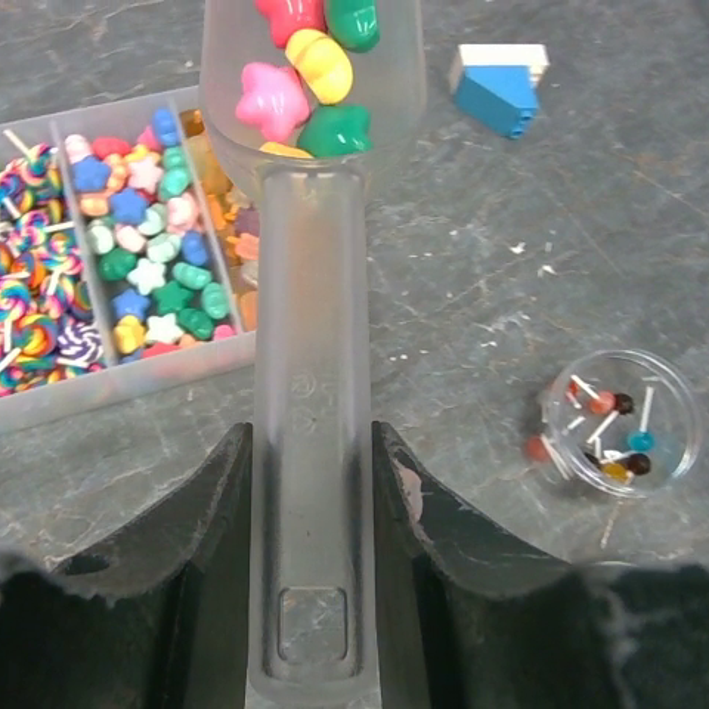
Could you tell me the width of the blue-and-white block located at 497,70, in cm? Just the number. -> 5.8
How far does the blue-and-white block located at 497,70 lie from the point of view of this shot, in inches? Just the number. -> 17.9
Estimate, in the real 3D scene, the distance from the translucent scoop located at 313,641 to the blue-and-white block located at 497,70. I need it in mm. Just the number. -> 443
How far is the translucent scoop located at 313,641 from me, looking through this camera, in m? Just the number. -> 0.119
